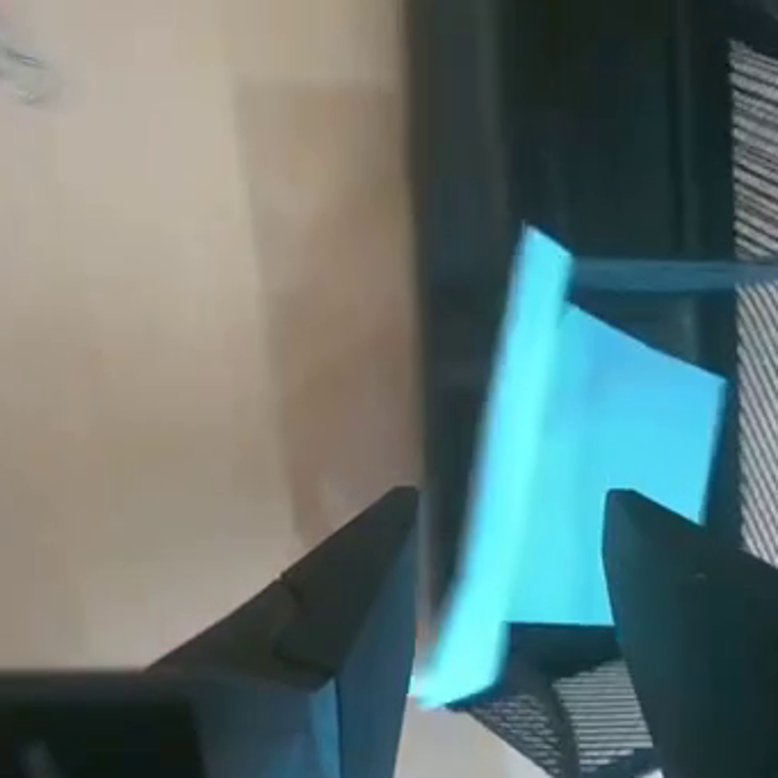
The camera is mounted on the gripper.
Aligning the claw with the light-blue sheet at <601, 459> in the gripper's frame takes 30mm to the right and 29mm down.
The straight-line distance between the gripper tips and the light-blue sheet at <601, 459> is 98mm.
